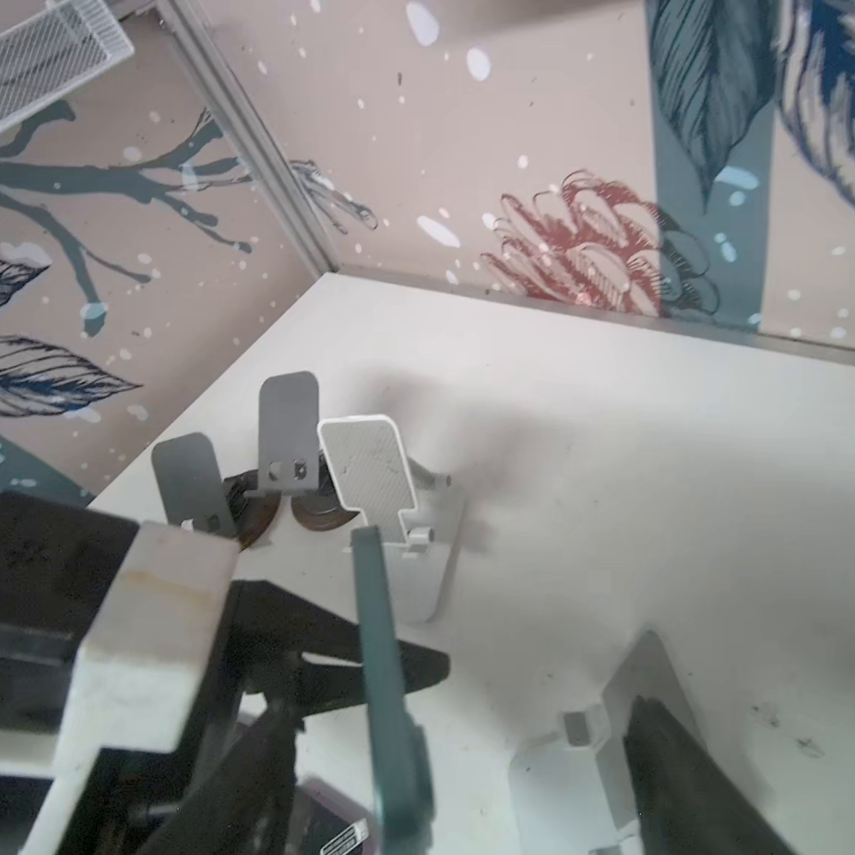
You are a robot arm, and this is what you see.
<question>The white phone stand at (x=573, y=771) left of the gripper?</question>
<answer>Nope</answer>
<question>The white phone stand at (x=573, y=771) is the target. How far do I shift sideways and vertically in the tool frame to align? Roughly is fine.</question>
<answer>Move the gripper 6 cm right and 19 cm down.</answer>
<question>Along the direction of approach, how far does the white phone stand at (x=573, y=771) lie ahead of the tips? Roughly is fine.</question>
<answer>11 cm from the fingertips.</answer>
